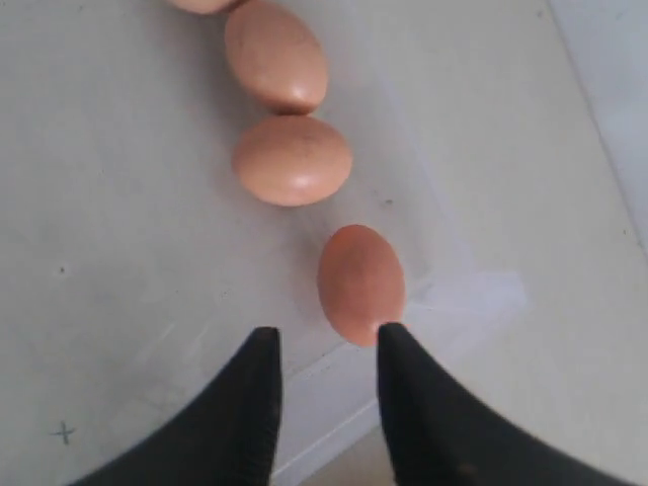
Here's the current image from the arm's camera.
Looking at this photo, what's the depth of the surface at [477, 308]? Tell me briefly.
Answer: About 30.9 centimetres.
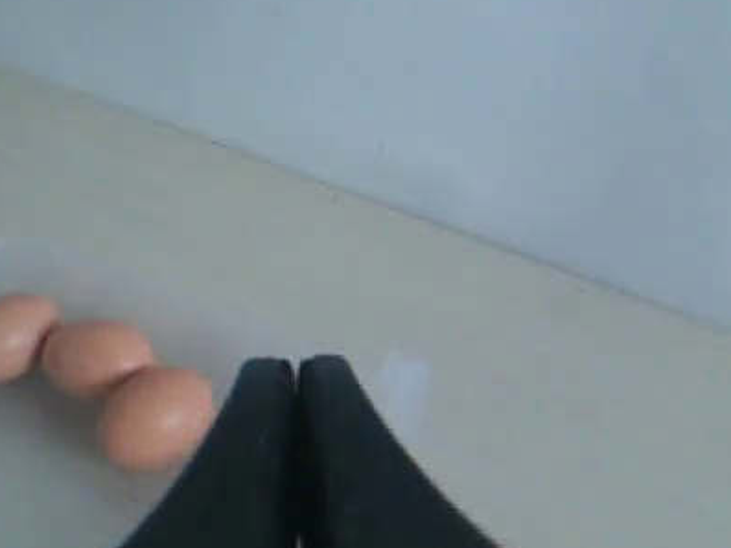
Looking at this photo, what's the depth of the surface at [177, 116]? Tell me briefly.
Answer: About 64.8 centimetres.
